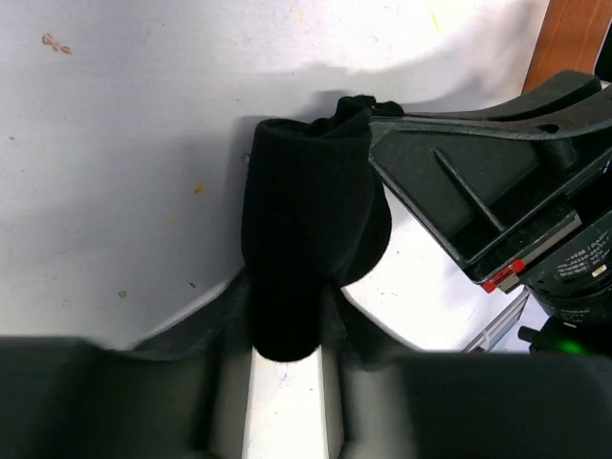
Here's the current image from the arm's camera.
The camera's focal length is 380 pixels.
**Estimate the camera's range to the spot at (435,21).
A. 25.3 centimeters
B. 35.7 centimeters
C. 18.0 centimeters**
C. 18.0 centimeters

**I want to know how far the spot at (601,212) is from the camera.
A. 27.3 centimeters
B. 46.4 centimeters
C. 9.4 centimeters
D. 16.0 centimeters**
D. 16.0 centimeters

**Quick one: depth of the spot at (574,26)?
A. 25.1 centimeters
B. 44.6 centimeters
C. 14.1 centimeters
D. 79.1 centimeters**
A. 25.1 centimeters

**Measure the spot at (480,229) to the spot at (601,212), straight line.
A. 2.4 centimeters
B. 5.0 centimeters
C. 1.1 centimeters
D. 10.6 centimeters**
B. 5.0 centimeters

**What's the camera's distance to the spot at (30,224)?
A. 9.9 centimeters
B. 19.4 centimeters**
A. 9.9 centimeters

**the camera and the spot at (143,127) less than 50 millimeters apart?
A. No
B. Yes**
A. No

